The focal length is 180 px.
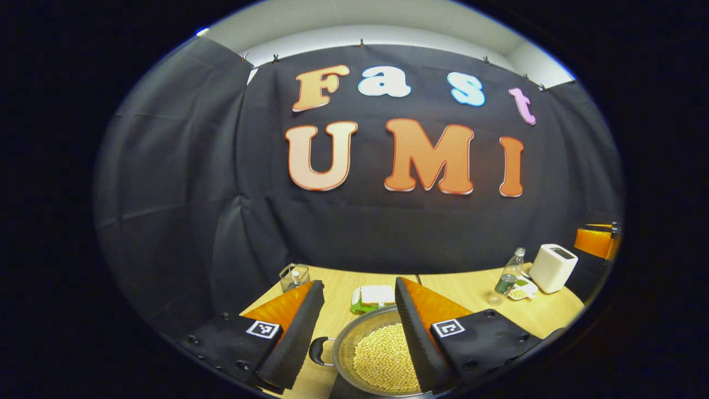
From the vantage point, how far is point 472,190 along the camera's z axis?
47.6 centimetres

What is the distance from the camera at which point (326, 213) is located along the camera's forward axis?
58.7 centimetres

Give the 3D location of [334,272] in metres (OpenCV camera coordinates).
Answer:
(-0.067, 0.274, 0.538)

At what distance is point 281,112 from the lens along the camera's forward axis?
567mm

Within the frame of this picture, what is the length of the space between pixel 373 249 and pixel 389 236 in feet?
0.237

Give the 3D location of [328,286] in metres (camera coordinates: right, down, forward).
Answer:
(-0.075, 0.281, 0.446)

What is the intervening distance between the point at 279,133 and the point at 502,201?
2.766 feet

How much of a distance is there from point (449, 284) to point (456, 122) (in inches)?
23.04

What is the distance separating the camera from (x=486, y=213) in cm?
46.7

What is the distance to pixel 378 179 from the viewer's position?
1.762 feet

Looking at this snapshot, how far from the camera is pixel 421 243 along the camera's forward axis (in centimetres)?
52.4

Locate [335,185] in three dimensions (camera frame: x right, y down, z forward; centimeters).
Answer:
(-6.0, -5.3, 56.5)

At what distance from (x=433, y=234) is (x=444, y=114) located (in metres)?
0.447

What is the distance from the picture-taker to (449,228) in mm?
502

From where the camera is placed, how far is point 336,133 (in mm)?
537

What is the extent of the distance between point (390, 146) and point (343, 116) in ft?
0.650

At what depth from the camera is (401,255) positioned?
1.776 ft

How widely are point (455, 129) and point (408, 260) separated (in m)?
0.514
